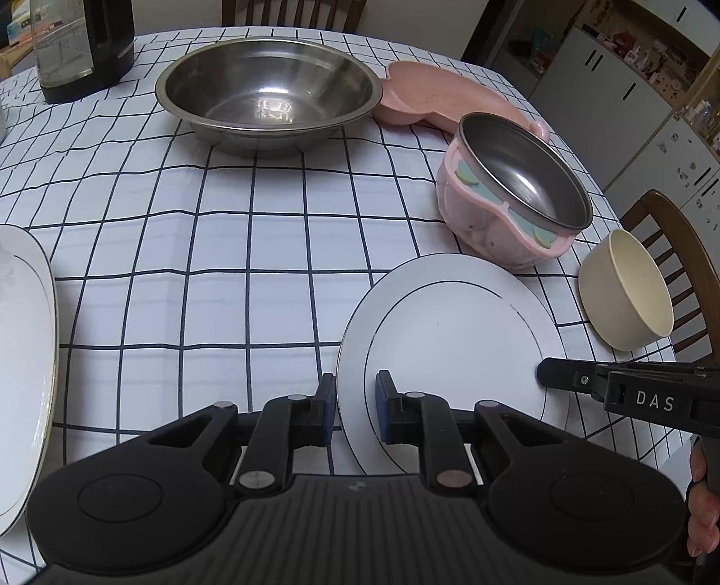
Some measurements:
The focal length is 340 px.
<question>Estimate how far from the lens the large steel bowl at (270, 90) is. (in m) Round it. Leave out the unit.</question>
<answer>0.29</answer>
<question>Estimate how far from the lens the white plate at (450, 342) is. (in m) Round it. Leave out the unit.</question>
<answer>0.18</answer>
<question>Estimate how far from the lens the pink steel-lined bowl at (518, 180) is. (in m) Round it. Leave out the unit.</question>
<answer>0.26</answer>
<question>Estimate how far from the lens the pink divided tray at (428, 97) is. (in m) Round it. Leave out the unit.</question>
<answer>0.36</answer>
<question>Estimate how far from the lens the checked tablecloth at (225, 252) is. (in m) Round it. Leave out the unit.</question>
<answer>0.20</answer>
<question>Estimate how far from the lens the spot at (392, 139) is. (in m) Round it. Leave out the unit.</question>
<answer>0.29</answer>
